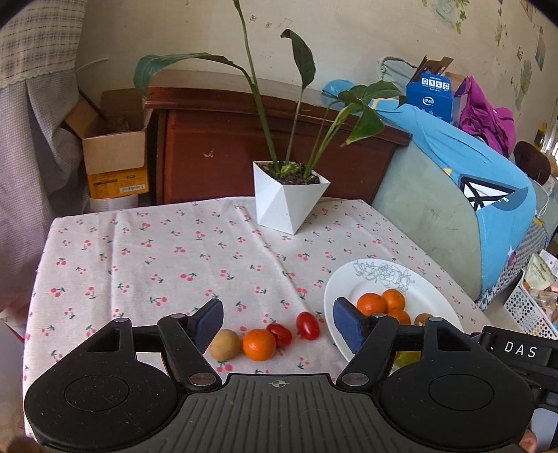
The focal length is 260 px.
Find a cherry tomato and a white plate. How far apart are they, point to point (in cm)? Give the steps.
Cherry tomato: at (307, 323), depth ≈ 24.1 cm
White plate: at (359, 277), depth ≈ 31.9 cm
Difference across the image ≈ 8.2 cm
Depth difference = 31.9 - 24.1 = 7.8 cm
Straight-line distance = sqrt(difference across the image^2 + depth difference^2) = sqrt(8.2^2 + 7.8^2) = 11.3 cm
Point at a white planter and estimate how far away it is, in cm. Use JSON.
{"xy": [281, 206], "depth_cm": 34.7}
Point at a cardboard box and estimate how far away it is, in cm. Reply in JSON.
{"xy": [115, 158], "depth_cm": 38.5}
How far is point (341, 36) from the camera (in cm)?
62.2
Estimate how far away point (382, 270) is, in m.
0.338
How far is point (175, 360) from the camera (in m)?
0.067
